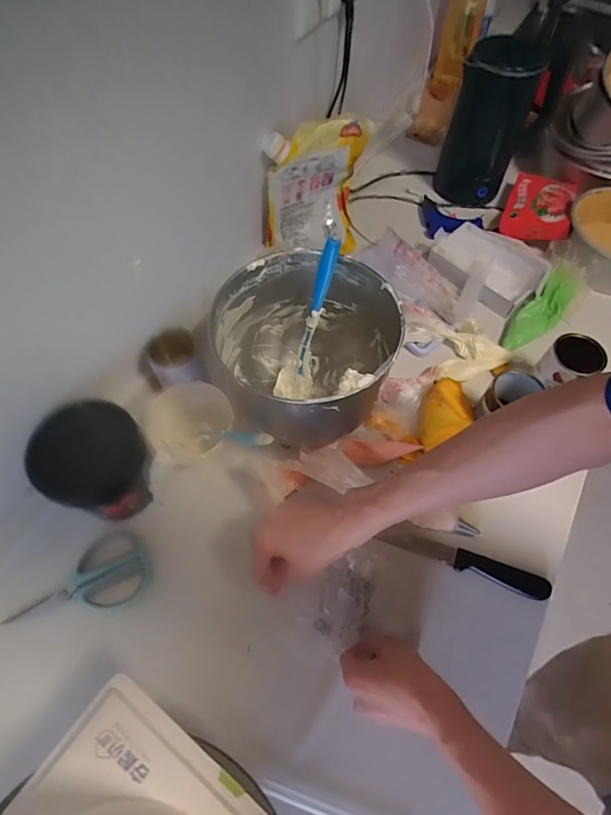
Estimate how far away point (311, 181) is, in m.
0.717
